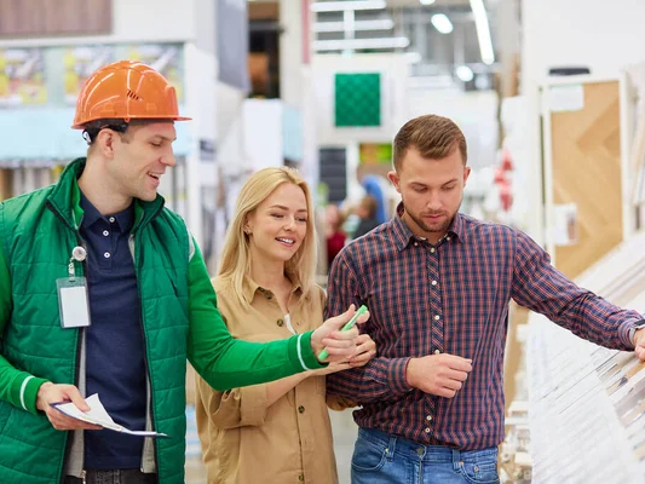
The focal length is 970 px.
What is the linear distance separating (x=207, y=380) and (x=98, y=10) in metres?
5.49

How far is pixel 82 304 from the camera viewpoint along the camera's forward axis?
7.48 feet

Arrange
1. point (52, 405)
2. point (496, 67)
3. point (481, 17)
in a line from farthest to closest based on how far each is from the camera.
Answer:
point (496, 67) > point (481, 17) > point (52, 405)

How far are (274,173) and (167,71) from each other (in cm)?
475

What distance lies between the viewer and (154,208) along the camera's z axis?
7.98 feet

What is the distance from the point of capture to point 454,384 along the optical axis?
7.30 ft

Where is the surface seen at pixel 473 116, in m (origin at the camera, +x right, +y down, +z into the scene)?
(2.98, -2.47, 19.14)

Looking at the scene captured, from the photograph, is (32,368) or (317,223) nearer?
(32,368)

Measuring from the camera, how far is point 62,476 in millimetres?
2293

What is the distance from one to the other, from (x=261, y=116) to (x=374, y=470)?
7771 mm

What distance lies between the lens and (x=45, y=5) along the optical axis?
24.3 ft

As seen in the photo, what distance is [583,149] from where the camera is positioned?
616 centimetres

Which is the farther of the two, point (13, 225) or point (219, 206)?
point (219, 206)

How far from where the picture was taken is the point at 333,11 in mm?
24187

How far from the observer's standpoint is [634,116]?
20.1ft

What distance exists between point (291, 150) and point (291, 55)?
1872 mm

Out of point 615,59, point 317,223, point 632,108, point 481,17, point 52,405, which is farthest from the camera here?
point 481,17

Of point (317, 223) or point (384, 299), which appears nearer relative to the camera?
point (384, 299)

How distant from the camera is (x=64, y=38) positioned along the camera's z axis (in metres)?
7.38

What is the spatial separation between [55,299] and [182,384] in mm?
384

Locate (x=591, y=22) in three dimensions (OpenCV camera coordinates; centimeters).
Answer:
(228, -186, 823)

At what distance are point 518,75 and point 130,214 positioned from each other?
9.32 m

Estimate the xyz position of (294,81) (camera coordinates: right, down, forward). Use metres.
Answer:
(-0.35, -2.02, 12.24)
